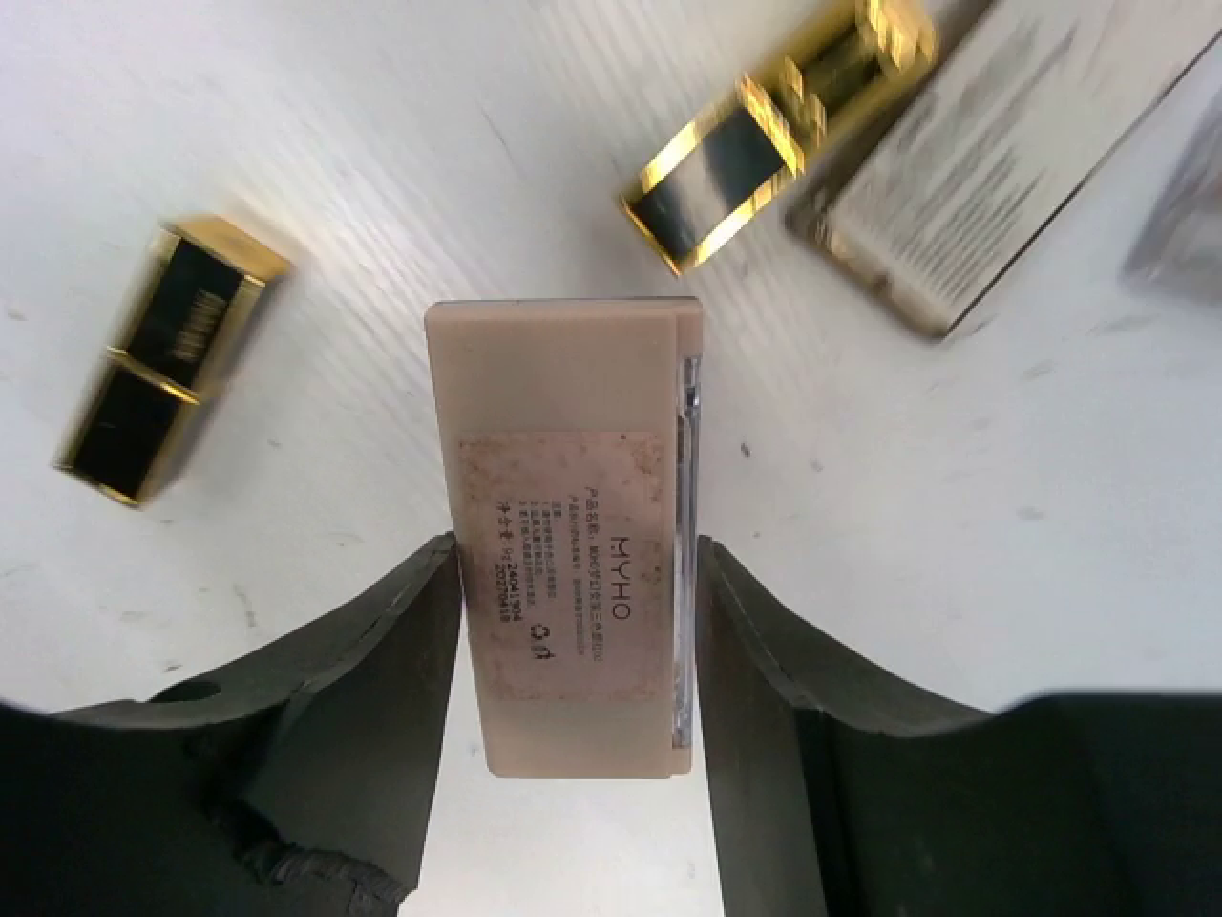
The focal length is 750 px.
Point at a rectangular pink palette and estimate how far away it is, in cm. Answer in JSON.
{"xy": [564, 440], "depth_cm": 12.8}
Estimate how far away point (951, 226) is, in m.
0.185
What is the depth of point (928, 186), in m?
0.180
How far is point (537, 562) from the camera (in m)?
0.138
